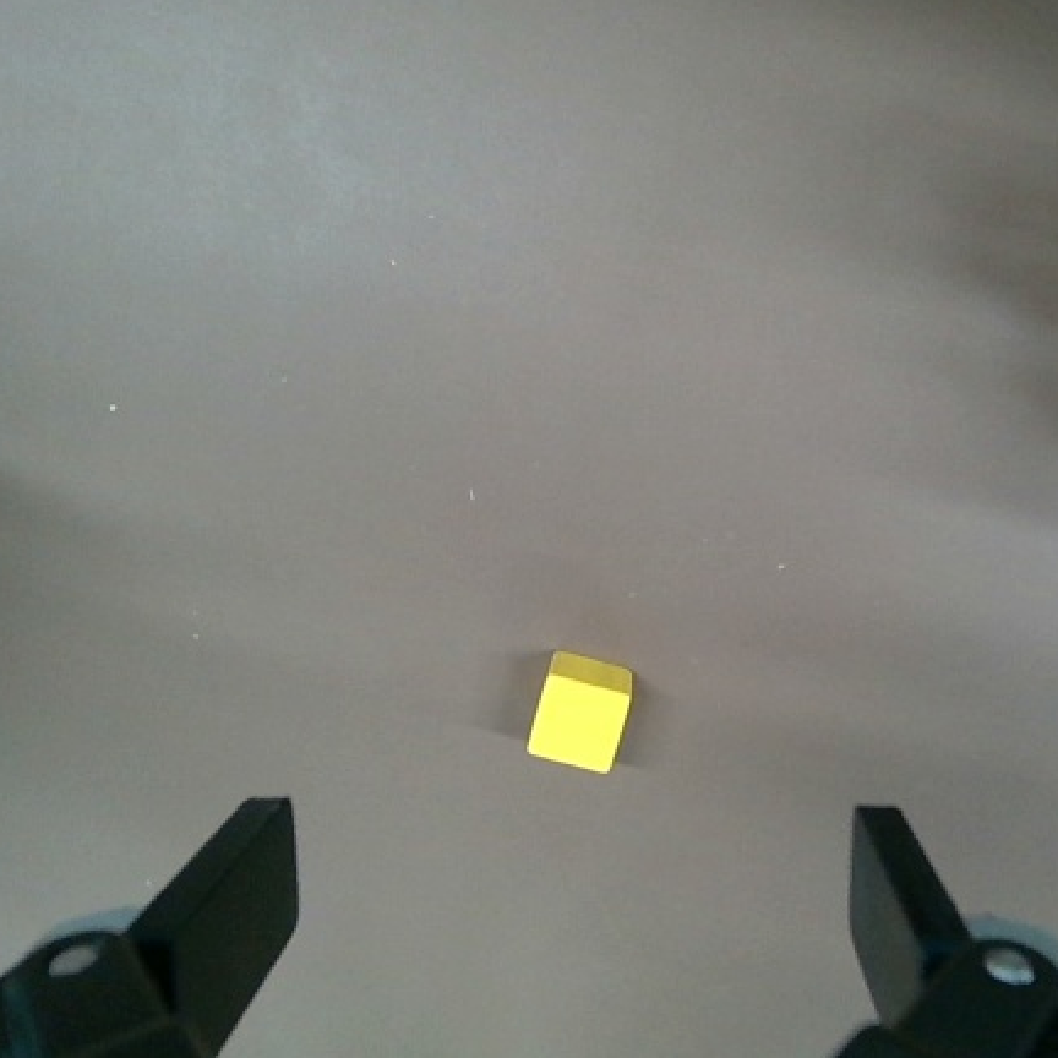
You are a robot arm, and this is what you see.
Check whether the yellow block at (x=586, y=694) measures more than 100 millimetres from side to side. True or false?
False.

